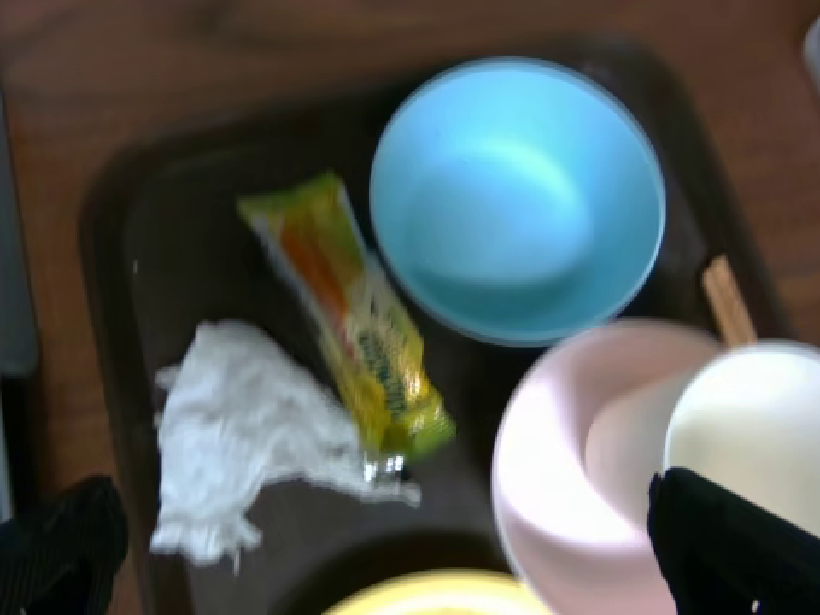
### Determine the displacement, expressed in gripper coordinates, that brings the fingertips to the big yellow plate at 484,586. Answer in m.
right 0.042, down 0.125, forward 0.079

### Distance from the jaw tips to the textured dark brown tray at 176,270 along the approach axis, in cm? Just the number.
17.0

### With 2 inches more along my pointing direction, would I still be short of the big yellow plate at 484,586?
yes

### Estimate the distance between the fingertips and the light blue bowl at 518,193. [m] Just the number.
0.208

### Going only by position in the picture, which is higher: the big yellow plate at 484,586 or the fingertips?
the fingertips

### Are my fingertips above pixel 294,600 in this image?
yes

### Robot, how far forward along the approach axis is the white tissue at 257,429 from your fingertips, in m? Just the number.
0.107

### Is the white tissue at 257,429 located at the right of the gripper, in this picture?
no

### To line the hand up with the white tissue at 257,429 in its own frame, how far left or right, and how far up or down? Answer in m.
left 0.049, down 0.069

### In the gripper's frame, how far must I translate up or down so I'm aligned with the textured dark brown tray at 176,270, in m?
down 0.026

